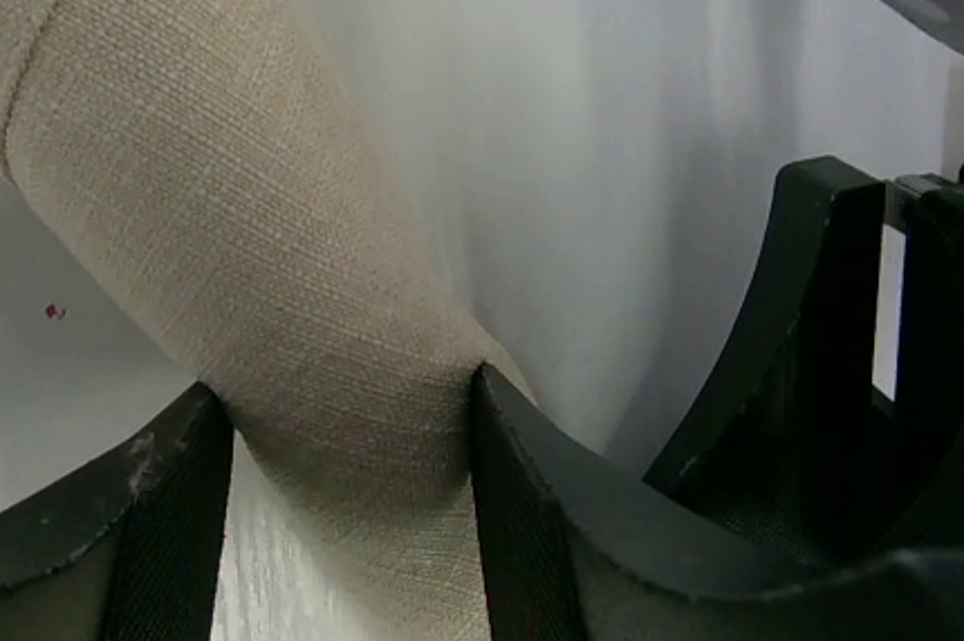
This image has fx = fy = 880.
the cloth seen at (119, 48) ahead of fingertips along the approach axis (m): 0.016
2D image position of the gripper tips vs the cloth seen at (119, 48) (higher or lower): lower
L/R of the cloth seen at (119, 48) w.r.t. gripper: left
